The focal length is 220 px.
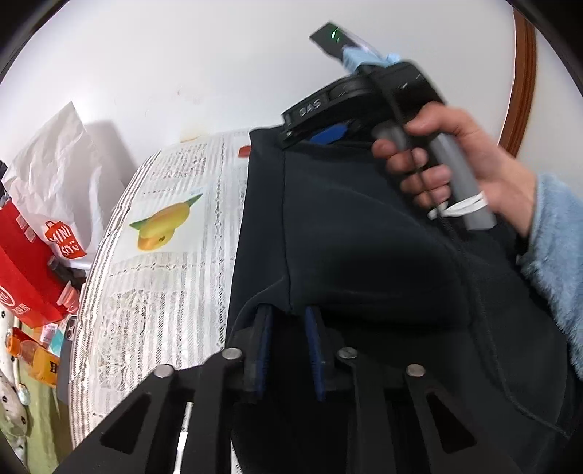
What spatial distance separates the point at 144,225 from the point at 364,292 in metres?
0.204

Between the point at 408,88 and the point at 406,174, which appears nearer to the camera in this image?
the point at 408,88

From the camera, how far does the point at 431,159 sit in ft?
0.478

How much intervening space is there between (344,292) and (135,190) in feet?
0.901

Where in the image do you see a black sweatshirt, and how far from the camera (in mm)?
[364,255], 137 mm

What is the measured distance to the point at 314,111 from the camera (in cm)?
15.1

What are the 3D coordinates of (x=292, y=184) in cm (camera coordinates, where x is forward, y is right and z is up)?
(18.6, 0.3, 5.8)

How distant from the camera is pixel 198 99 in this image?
0.279 meters

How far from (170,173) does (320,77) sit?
0.281 m

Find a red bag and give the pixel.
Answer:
(26,277)

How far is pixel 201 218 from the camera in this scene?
19.1 centimetres

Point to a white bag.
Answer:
(62,175)

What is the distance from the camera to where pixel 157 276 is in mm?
153

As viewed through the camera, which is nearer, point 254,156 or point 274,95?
point 254,156

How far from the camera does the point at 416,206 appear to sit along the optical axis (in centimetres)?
18.8

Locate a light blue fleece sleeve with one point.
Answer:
[554,255]

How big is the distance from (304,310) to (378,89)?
16.3cm

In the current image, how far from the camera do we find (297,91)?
11.87 inches

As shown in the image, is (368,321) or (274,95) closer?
(368,321)

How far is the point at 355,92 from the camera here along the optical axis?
0.127 m

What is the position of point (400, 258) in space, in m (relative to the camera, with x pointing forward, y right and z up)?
(0.137, 0.075, -0.003)

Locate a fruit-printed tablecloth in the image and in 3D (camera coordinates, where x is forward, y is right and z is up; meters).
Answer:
(164, 255), at (0.165, -0.102, -0.002)
